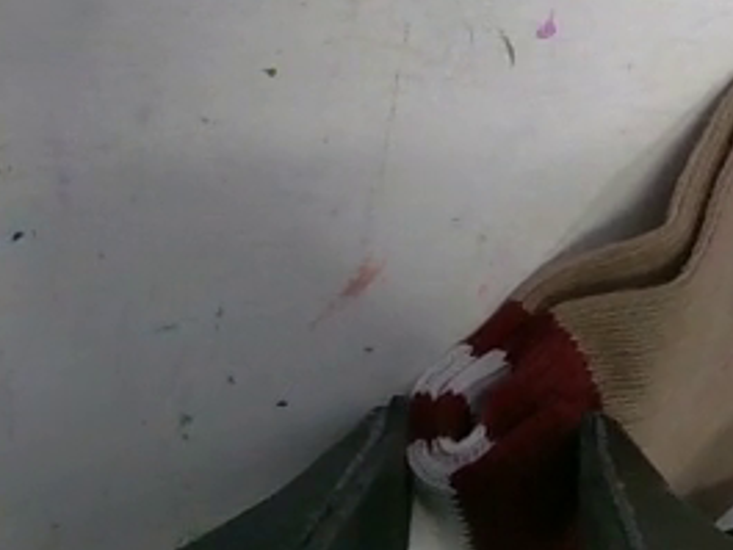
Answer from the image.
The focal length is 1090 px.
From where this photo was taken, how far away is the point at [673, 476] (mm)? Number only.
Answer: 186
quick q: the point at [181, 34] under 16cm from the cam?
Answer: Yep.
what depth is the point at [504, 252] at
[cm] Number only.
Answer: 15
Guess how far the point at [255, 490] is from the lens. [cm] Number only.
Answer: 14
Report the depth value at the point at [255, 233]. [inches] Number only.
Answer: 5
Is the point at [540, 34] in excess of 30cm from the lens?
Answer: Nope.
